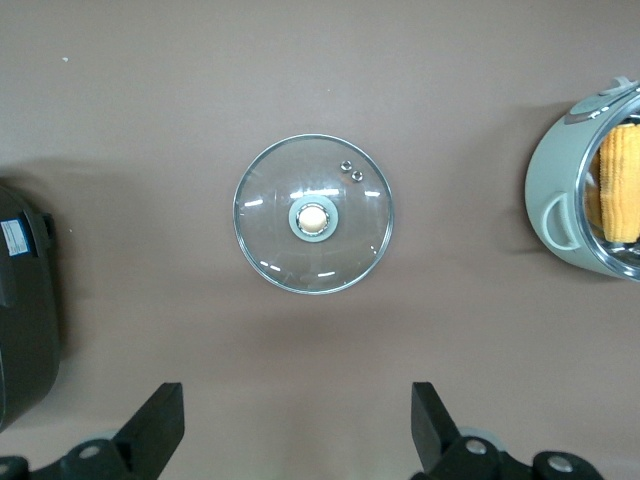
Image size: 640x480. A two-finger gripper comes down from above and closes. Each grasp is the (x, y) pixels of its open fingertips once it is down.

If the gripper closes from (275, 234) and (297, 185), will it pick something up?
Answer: No

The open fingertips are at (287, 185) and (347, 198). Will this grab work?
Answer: No

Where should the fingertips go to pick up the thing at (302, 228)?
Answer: [[283, 216], [344, 225]]

